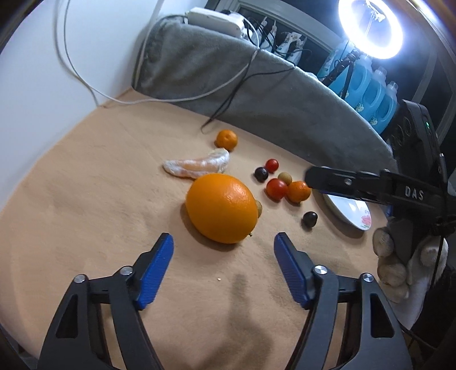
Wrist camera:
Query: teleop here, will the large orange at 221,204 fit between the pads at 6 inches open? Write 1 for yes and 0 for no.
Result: 1
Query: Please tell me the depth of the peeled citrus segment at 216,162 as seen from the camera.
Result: Roughly 8.9 inches.
